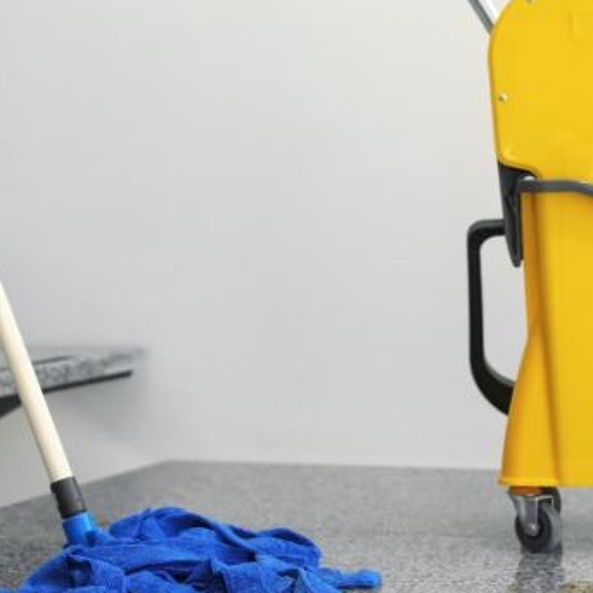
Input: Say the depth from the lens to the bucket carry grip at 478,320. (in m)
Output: 2.11
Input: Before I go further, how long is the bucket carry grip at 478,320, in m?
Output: 0.22
